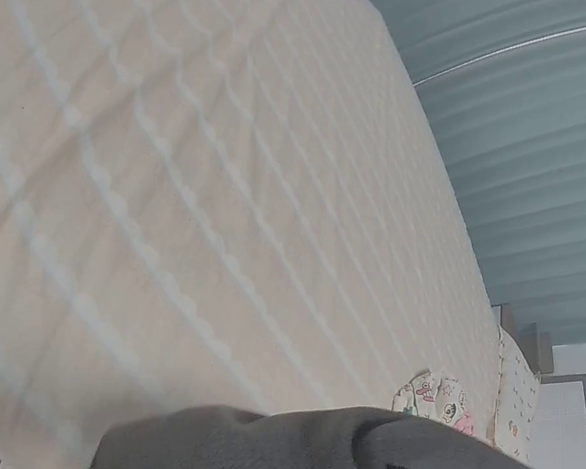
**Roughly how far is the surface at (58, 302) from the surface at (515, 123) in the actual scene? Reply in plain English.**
My estimate is 1.75 metres.

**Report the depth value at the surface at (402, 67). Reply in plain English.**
Somewhere near 1.24 metres.

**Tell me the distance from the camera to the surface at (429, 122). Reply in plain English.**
It's 1.61 metres away.

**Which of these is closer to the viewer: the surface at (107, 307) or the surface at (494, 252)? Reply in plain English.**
The surface at (107, 307), by the look of it.

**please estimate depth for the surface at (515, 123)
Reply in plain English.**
It's 1.39 metres away.

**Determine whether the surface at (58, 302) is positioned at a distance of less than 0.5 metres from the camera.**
Yes.

